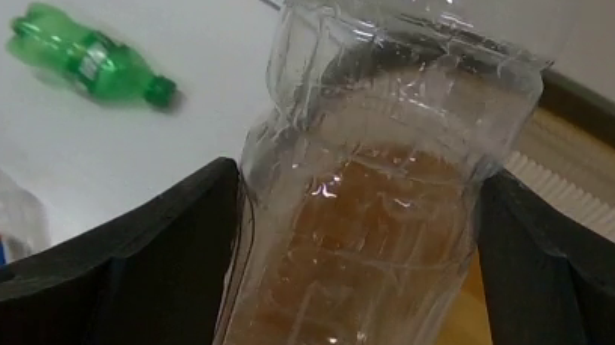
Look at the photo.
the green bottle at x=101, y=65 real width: 2.3 inches
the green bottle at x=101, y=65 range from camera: 22.0 inches
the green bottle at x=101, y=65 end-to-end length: 6.6 inches
